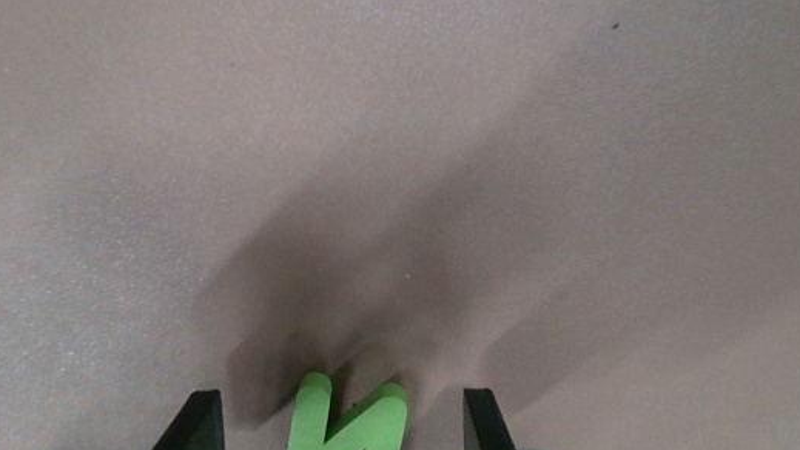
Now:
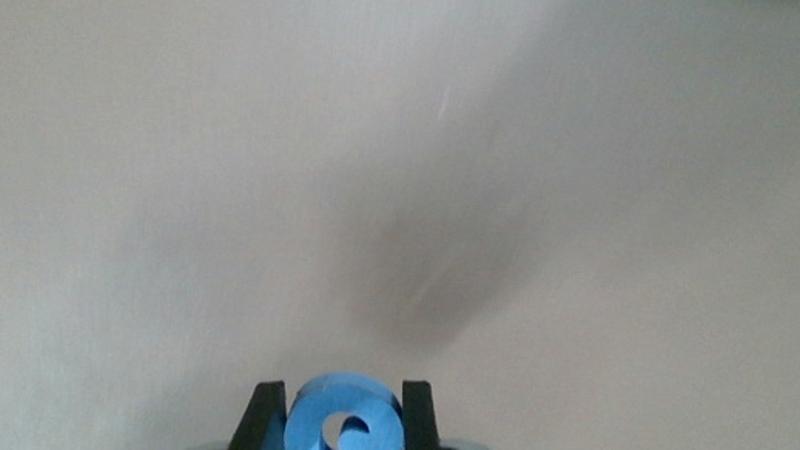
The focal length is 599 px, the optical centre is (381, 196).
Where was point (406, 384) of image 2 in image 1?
on the gripper
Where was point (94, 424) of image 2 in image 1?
[64, 342]
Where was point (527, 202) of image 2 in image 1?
[665, 93]
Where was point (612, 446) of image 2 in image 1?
[730, 424]
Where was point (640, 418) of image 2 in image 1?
[770, 392]
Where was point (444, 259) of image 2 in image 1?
[547, 160]
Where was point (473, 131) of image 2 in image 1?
out of view
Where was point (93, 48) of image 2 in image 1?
out of view
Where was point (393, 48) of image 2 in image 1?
out of view
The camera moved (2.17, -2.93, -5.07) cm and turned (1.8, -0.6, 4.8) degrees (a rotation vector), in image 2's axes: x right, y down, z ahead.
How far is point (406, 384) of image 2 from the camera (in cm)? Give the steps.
In image 1: it moves with the camera, so can't triangulate
Depth ≈ 15.4 cm
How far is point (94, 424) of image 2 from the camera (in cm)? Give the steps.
In image 1: (64, 342)
Lens distortion: small
Corrected for the turn = (64, 342) rotated by (-1.8, 0.6, -4.8) degrees = (83, 387)
Disparity in y = 387 − 424 = -37 px
Pixels from centre = 387 − 196 = 191 px
Depth = (focal length × move down − pixels from centre × move ahead) / disparity = (599 × (-2.93) − 191 × (-5.07)) / (-37) = (-1755.07 − (-968.37)) / (-37) = -786.7 / (-37) = 21.3 cm
